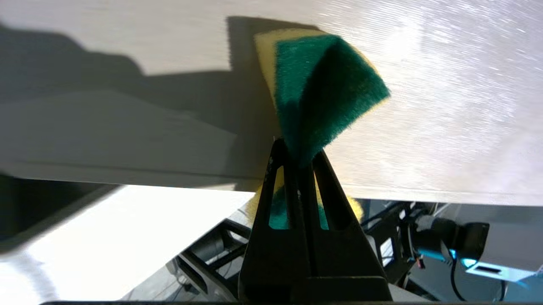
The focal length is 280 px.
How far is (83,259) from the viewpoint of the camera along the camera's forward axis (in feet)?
0.676

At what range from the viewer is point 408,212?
541 millimetres

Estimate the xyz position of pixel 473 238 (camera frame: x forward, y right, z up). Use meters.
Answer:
(0.477, 0.352, -0.143)

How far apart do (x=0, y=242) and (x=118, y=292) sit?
0.098 metres

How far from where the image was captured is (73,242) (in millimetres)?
196

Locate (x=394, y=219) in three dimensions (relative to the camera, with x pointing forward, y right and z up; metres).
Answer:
(0.533, 0.238, -0.122)

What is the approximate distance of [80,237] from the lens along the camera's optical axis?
198 mm

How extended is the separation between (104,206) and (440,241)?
1.737 ft

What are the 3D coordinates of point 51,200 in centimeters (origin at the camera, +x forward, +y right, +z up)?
(19.8, -16.0, -3.1)

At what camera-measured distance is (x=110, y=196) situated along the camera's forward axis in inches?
7.86

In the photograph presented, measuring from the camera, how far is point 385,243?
0.513 metres

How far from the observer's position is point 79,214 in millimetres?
192

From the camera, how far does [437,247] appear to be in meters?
0.495

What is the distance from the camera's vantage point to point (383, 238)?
0.511 metres
